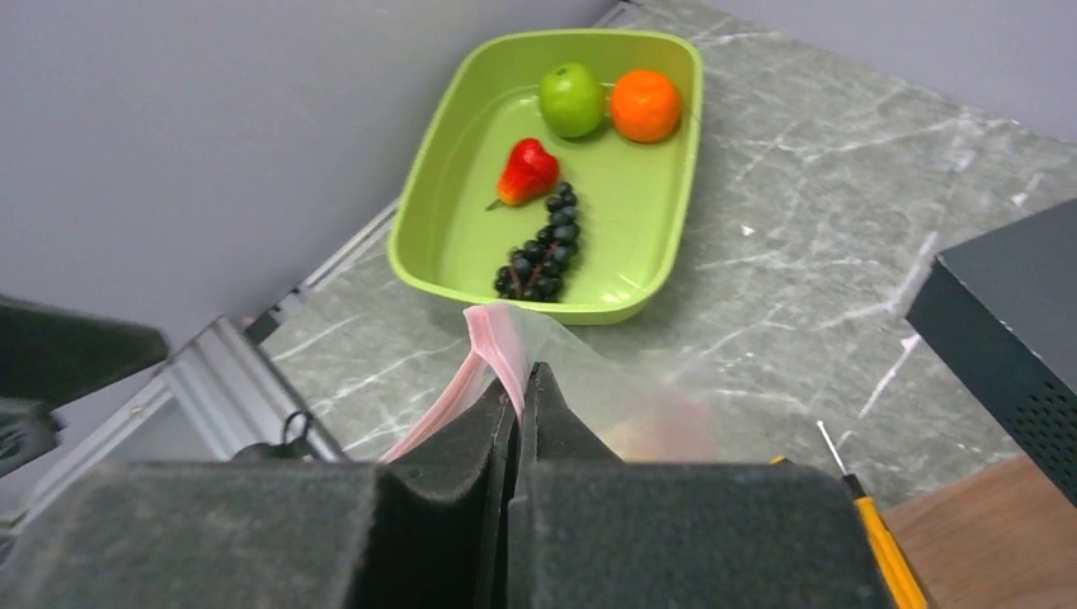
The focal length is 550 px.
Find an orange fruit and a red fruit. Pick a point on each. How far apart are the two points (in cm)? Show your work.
Orange fruit: pixel (644, 98), depth ≈ 59.8 cm
Red fruit: pixel (528, 176), depth ≈ 59.3 cm
Offset across the image ≈ 15.3 cm
Depth offset = 59.8 − 59.3 = 0.5 cm
Straight-line distance = √(offset across the image² + depth offset²) = √(15.3² + 0.5²) = 15.3 cm
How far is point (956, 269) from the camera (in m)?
0.203
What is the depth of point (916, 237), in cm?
52.5
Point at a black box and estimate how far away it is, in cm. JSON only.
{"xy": [992, 314], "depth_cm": 19.1}
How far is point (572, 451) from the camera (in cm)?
8.5
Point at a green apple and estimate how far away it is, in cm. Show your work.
Pixel: (570, 89)
Edge pixels: (555, 67), (588, 132)
Apparent span = √((588 − 555)² + (132 − 67)²) = 73 px
True span ≈ 7.9 cm
Distance from the camera = focal length × true span / apparent span = 550 × 7.9 / 73 = 59.5 cm
